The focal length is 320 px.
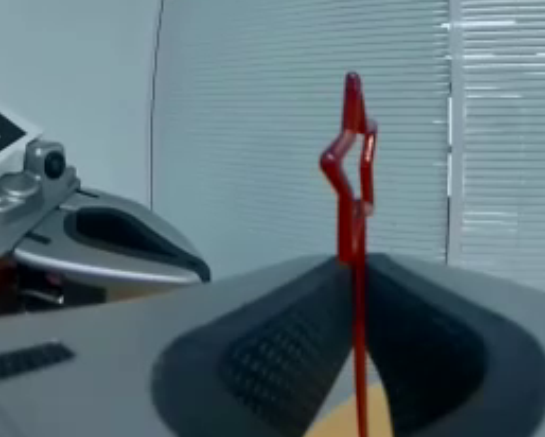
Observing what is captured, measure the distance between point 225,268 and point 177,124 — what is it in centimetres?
50.3

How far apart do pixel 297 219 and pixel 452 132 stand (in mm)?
488

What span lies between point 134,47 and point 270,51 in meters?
0.608

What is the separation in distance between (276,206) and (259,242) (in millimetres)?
132

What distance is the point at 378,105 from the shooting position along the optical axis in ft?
2.455

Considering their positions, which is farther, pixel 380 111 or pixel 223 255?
pixel 223 255

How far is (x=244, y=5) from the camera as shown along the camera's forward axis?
85.7 centimetres

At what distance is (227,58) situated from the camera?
0.928 m

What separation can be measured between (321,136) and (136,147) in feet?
2.373

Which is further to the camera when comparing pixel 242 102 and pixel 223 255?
pixel 223 255

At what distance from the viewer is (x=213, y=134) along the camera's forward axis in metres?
1.018

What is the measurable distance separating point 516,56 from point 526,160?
262mm

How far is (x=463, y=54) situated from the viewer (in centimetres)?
60.8

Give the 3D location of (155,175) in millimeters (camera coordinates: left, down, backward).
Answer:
(423, -139, -1182)

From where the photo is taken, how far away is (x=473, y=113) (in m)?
0.643

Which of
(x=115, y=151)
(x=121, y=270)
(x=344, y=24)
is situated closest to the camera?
(x=121, y=270)

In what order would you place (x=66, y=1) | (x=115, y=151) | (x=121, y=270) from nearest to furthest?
(x=121, y=270) < (x=66, y=1) < (x=115, y=151)

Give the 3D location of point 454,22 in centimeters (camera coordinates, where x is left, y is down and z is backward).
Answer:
(-44.1, -45.9, -59.0)

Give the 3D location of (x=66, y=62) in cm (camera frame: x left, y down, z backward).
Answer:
(77.0, -48.6, -101.3)

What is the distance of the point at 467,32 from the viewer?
586 mm

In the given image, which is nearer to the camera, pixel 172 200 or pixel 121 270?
pixel 121 270

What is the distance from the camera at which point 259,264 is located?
3.418 ft

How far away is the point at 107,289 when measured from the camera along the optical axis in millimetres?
179
